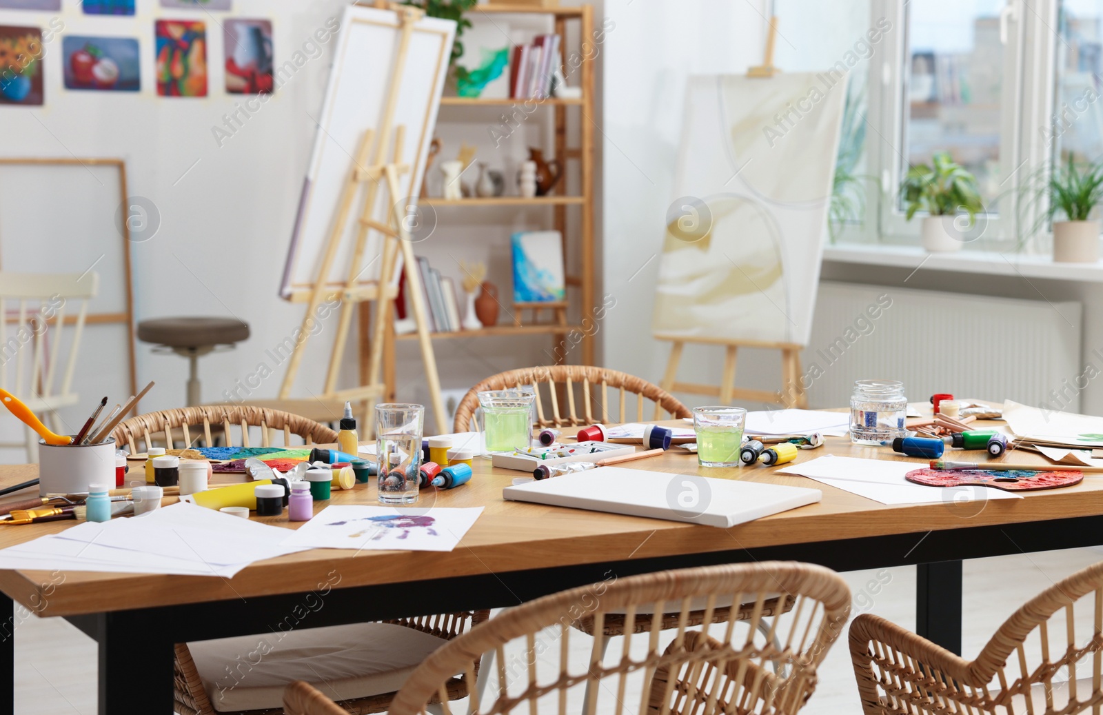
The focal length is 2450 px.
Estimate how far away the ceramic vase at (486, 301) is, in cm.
726.0
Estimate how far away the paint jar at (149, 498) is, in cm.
338.8
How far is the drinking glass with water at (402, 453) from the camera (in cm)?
346.7
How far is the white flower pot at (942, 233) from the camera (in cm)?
632.6
